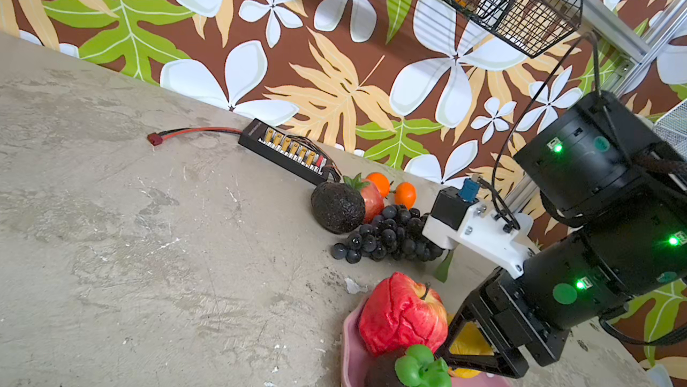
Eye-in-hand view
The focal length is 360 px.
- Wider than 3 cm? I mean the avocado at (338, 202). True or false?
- true
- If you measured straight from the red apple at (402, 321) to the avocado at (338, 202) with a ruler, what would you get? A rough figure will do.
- 17 cm
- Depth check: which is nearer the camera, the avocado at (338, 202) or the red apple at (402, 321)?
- the red apple
